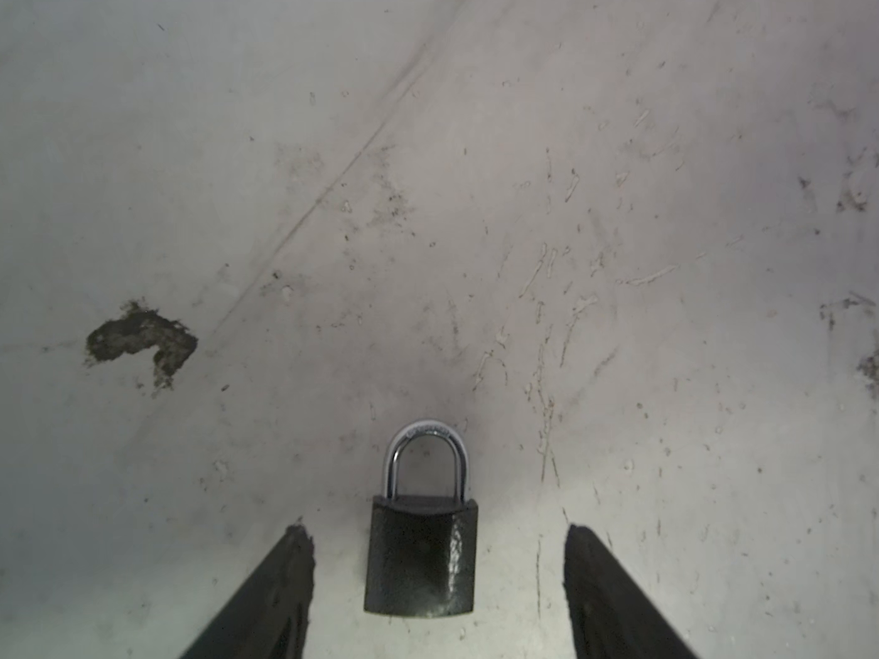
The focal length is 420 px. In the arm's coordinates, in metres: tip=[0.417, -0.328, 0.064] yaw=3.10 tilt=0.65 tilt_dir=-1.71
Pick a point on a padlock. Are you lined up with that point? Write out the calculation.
Padlock: pixel (423, 528)
Where the gripper would land, going straight down: (432, 520)
Offset right in the picture ≈ -0.003 m
Offset up in the picture ≈ -0.002 m
Picture right, in the arm's axes = (cos(yaw), sin(yaw)) = (cos(3.10), sin(3.10)) = (-0.999, 0.042)
Picture up, in the arm's axes = (-sin(yaw), cos(yaw)) = (-0.042, -0.999)
Move = offset right × picture right + offset up × picture up = -0.003 × (-0.999, 0.042) + (-0.002) × (-0.042, -0.999) = (0.003, 0.002) m
Goal = tip + move = (0.417, -0.328) + (0.003, 0.002) = (0.420, -0.326) m
Distance to move = √(0.003² + 0.002²) = 0.004 m
Lined up (within 0.02 m)? 0.004 < 0.02, so yes
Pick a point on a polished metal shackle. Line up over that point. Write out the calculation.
Polished metal shackle: pixel (419, 429)
Where the gripper would land, going straight down: (432, 520)
Offset right in the picture ≈ -0.004 m
Offset up in the picture ≈ 0.023 m
Picture right, in the arm's axes = (cos(yaw), sin(yaw)) = (cos(3.10), sin(3.10)) = (-0.999, 0.042)
Picture up, in the arm's axes = (-sin(yaw), cos(yaw)) = (-0.042, -0.999)
Move = offset right × picture right + offset up × picture up = -0.004 × (-0.999, 0.042) + 0.023 × (-0.042, -0.999) = (0.003, -0.023) m
Goal = tip + move = (0.417, -0.328) + (0.003, -0.023) = (0.420, -0.351) m
Distance to move = √(0.003² + (-0.023)²) = 0.023 m
Lined up to begin with (within 0.02 m)? 0.023 ≥ 0.02, so no
